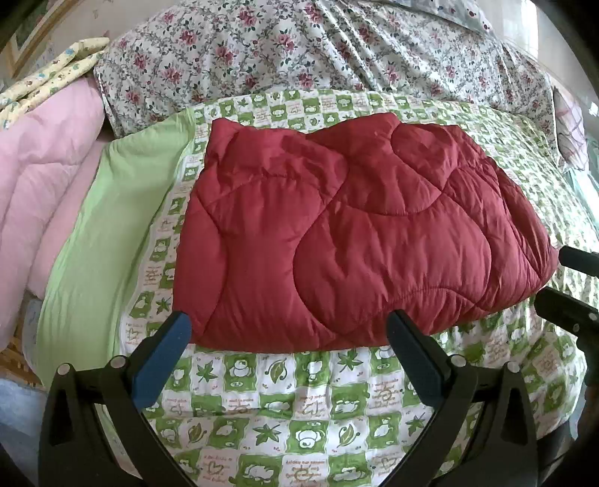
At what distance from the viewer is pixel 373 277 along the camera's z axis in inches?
6.91

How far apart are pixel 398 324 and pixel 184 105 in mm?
648

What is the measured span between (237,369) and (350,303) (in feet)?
0.479

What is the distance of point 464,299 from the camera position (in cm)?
16.6

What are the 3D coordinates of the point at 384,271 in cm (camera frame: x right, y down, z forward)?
(7.8, 2.1, 17.6)

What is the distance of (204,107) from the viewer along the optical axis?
1.571ft

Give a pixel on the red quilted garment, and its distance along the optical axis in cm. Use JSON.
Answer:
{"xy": [347, 239], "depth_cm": 19.5}

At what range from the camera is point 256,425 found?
0.567ft

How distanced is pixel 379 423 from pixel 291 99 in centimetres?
61.3

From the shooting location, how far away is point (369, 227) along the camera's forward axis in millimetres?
197

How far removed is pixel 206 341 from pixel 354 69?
625 millimetres

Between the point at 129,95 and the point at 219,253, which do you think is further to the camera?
the point at 129,95

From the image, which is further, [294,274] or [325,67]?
[325,67]

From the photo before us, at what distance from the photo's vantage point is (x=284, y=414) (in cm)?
19.2

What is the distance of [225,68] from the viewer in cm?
40.9

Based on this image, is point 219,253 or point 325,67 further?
point 325,67

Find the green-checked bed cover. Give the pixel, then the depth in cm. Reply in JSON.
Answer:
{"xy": [299, 430], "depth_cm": 17.0}

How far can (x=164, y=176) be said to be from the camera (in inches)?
17.84

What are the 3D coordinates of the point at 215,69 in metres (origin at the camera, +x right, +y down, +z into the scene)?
(-0.172, -0.416, 0.411)
